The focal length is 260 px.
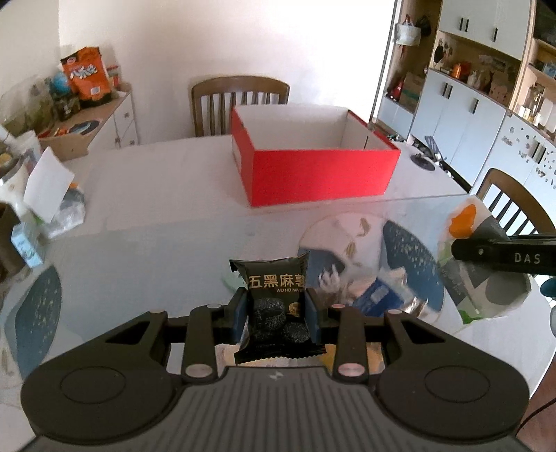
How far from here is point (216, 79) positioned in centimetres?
100.0

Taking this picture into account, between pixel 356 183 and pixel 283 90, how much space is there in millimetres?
856

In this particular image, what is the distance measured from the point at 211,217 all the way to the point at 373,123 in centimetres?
317.0

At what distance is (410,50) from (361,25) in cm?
201.8

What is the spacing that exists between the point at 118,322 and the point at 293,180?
1.089 feet

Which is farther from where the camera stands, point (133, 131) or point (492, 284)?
point (133, 131)

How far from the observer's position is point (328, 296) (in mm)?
295

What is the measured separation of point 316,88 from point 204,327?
1.372 m

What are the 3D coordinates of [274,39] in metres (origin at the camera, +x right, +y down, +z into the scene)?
(-0.007, -0.882, 0.957)

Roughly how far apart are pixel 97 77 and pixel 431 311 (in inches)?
47.10

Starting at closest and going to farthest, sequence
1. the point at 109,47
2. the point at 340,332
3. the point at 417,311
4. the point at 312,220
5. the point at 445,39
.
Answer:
the point at 340,332 → the point at 417,311 → the point at 312,220 → the point at 109,47 → the point at 445,39

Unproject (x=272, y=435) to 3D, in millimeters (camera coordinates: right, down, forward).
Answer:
(-1, 39, 39)

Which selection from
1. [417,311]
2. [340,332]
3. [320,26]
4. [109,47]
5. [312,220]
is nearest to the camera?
[340,332]

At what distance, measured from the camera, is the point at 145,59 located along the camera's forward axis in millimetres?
859

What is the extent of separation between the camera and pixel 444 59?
1.808 metres

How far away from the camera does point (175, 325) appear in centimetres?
8.7

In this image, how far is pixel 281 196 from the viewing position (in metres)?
0.434

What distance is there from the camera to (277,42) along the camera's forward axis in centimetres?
97.1

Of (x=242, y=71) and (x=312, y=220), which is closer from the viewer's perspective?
(x=312, y=220)

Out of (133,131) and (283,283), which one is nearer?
(283,283)

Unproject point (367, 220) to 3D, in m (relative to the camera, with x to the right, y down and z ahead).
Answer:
(0.164, -0.020, 0.442)

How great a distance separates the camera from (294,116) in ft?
1.782

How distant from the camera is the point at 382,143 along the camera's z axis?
47.0 centimetres
